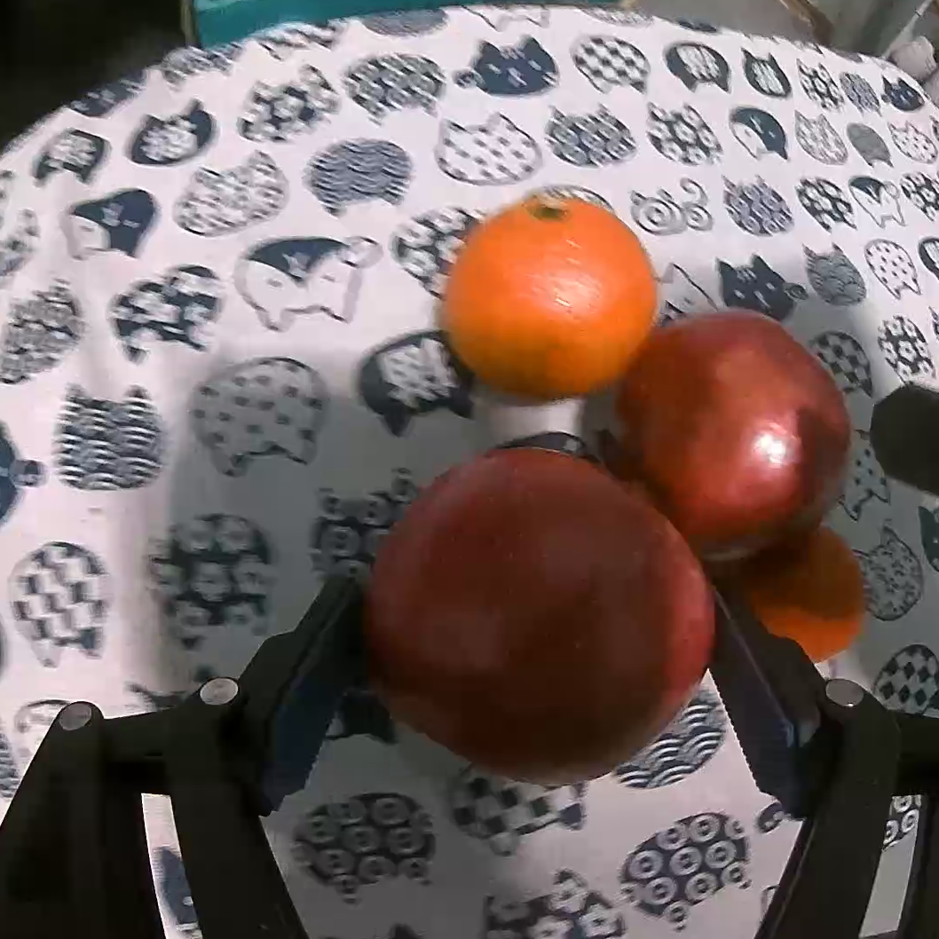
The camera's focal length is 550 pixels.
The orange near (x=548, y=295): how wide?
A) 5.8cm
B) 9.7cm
A) 5.8cm
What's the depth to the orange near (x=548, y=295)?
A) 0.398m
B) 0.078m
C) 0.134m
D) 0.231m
C) 0.134m
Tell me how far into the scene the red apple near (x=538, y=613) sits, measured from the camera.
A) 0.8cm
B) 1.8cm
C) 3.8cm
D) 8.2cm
D) 8.2cm
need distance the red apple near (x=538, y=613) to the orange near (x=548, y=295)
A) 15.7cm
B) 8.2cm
B) 8.2cm
